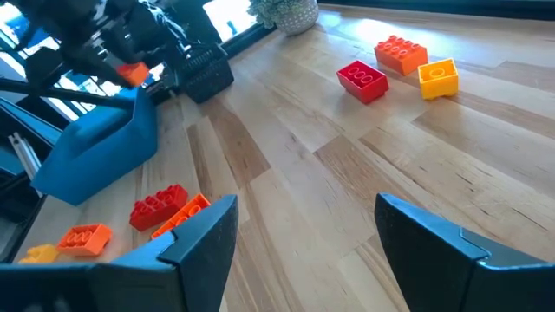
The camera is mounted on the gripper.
To center the red block near [154, 209] on the tool axis, the gripper moves sixteen centimetres to the left and eleven centimetres down.
To center the yellow block near [438, 74] on the tool axis, the gripper moves fourteen centimetres to the right and three centimetres up.
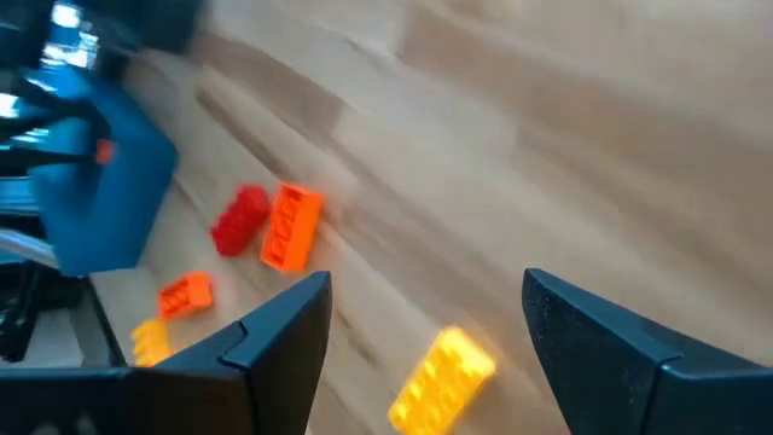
To center the yellow block near [454, 369] on the tool axis, the gripper moves two centimetres to the right and ten centimetres down.
